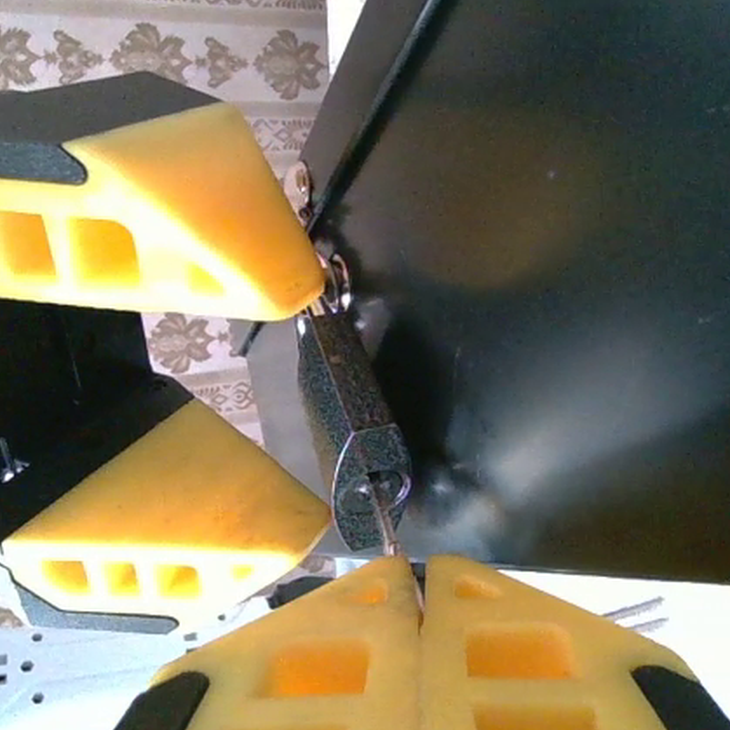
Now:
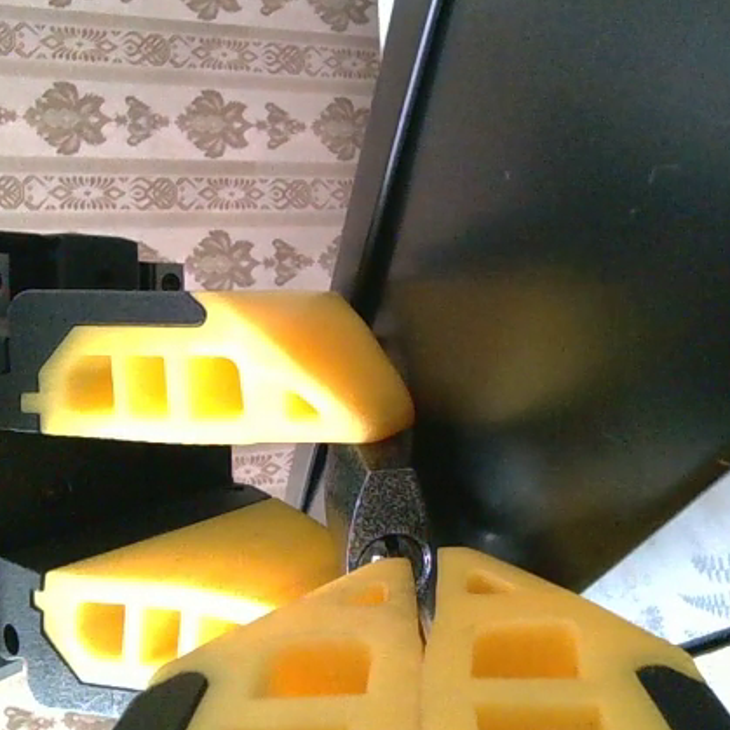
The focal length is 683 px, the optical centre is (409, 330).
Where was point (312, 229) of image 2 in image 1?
[247, 28]
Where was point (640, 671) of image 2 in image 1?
on the gripper
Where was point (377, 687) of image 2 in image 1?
on the gripper
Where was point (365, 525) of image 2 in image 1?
on the gripper
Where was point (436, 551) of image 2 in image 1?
on the gripper
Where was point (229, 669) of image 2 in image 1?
on the gripper
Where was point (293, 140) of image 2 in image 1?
out of view
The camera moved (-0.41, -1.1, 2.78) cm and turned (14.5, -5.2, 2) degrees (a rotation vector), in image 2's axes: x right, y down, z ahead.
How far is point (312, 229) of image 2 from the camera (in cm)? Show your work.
Match in image 1: (247, 28)
Lens distortion: small
Without the rotation = (247, 28) rotated by (-14.5, 5.2, -2) degrees = (314, 225)
Shift in y = 225 − 229 = -4 px, too small to triangulate
Depth ≈ 72.2 cm
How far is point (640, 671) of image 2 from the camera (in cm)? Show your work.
Match in image 1: it moves with the camera, so can't triangulate
Depth ≈ 6.2 cm
